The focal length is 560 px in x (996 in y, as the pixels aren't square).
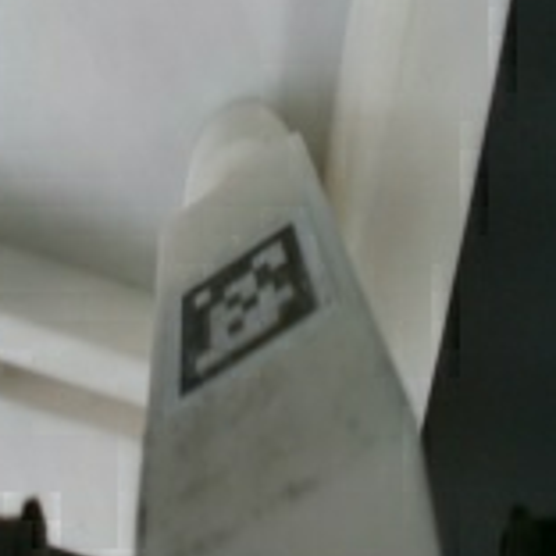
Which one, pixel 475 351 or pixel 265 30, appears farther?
pixel 475 351

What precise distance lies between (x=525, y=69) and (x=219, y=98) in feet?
0.261

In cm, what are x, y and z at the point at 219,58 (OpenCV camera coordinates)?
(-1.5, -3.1, 14.1)

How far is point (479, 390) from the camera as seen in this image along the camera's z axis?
0.169 m

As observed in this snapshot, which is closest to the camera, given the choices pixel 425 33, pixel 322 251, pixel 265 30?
pixel 322 251

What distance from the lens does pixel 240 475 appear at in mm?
62

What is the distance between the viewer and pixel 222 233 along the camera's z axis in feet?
0.334

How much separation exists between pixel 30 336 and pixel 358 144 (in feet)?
0.254

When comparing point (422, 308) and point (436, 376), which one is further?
point (436, 376)

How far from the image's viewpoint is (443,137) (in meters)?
0.123

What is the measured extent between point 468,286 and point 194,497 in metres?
0.118

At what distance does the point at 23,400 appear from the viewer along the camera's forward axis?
12.8cm

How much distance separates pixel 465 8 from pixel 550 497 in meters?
0.102

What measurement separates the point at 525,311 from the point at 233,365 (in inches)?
4.65

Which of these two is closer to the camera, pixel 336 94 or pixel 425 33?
pixel 425 33

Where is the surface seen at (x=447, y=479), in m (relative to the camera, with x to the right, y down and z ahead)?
(0.050, 0.034, 0.174)

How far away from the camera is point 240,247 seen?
95 millimetres

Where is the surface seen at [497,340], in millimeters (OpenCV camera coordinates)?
(62, 10, 166)

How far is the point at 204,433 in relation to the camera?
6.9cm

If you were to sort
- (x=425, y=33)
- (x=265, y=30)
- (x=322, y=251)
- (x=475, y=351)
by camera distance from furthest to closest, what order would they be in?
1. (x=475, y=351)
2. (x=265, y=30)
3. (x=425, y=33)
4. (x=322, y=251)

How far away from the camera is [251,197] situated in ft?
0.348

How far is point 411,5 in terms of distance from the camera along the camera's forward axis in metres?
0.117

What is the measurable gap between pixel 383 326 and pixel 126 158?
0.225ft
